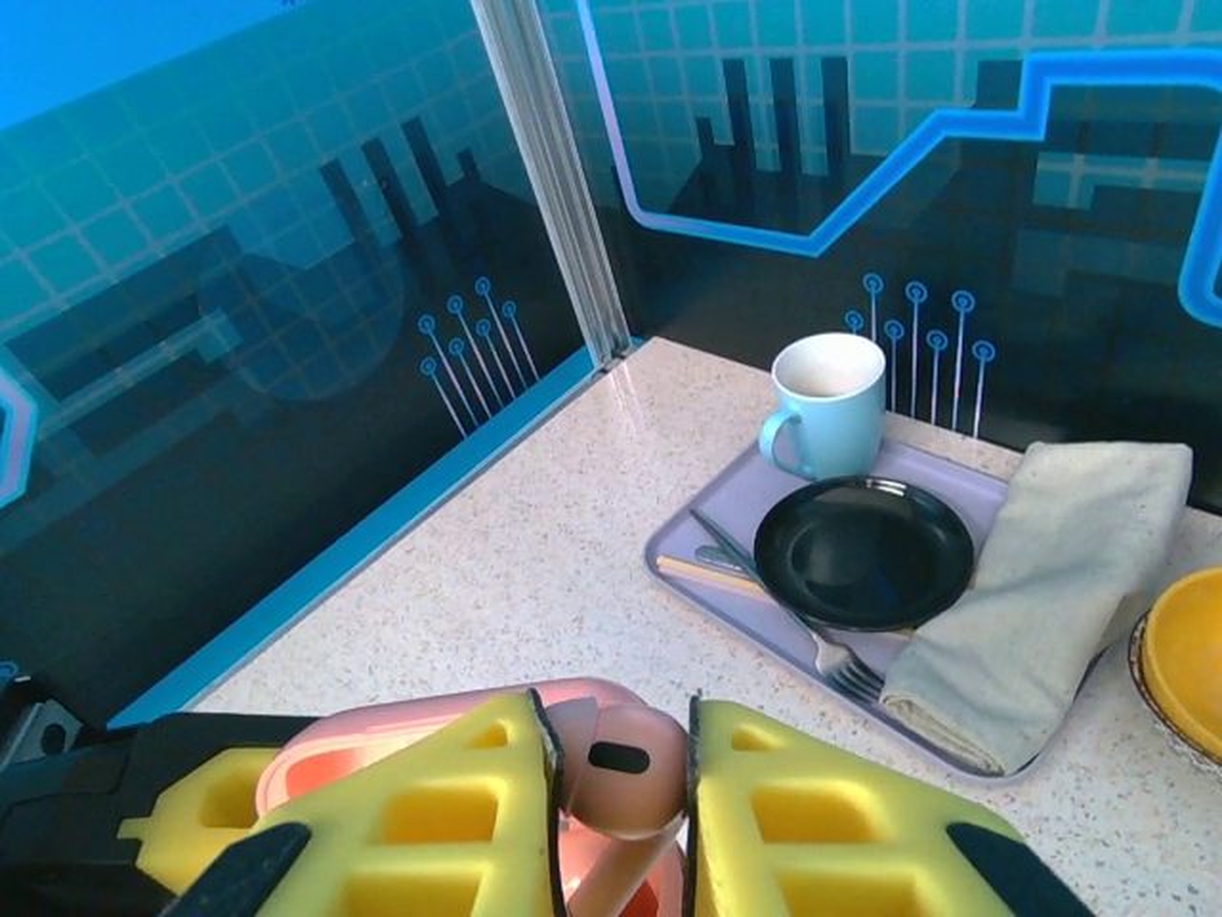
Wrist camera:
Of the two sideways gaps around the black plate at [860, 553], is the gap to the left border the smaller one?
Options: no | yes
no

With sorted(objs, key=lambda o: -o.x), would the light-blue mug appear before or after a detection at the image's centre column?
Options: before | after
before

